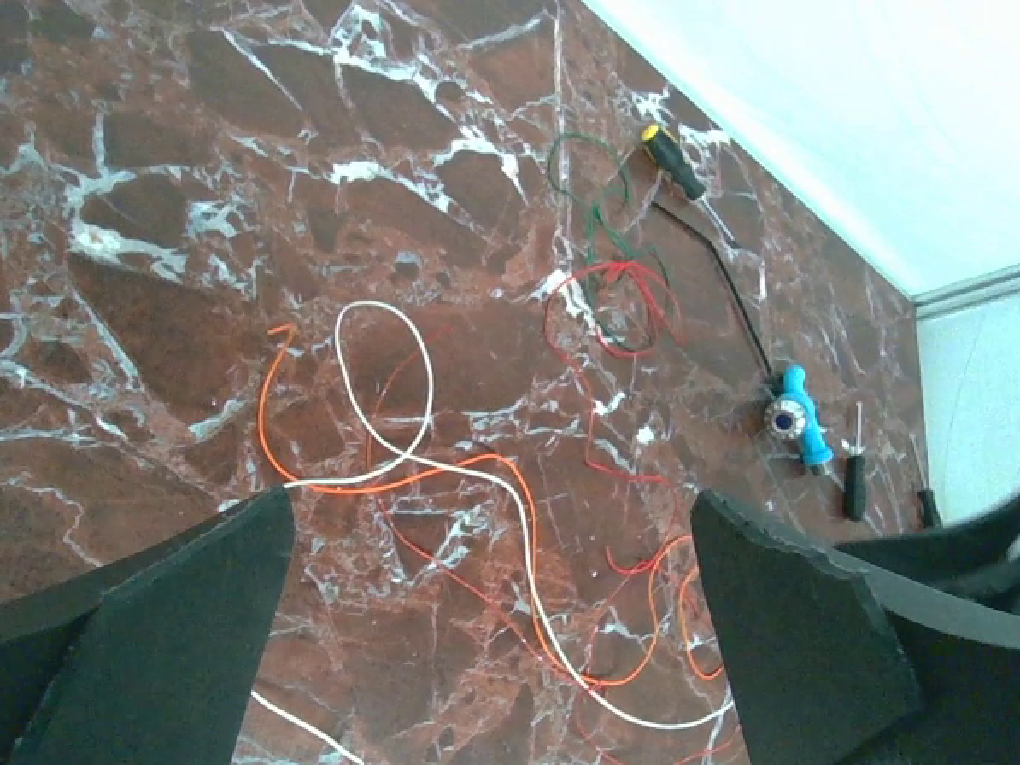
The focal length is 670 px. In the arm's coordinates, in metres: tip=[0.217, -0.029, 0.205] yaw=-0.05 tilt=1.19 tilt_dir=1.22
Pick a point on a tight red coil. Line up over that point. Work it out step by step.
Tight red coil: pixel (609, 308)
Where the gripper would land: (212, 525)
Error right in the picture ≈ 0.285 m
Error up in the picture ≈ 0.176 m
Picture right, in the arm's axes = (cos(yaw), sin(yaw)) = (cos(-0.05), sin(-0.05)) = (0.999, -0.050)
Picture up, in the arm's axes = (-sin(yaw), cos(yaw)) = (0.050, 0.999)
Move = error right × picture right + error up × picture up = 0.285 × (0.999, -0.050) + 0.176 × (0.050, 0.999) = (0.294, 0.162) m
New position = tip + move = (0.217, -0.029) + (0.294, 0.162) = (0.511, 0.133) m
Distance to move = √(0.294² + 0.162²) = 0.336 m
Lined up before moving (within 0.02 m)? 0.336 ≥ 0.02, so no
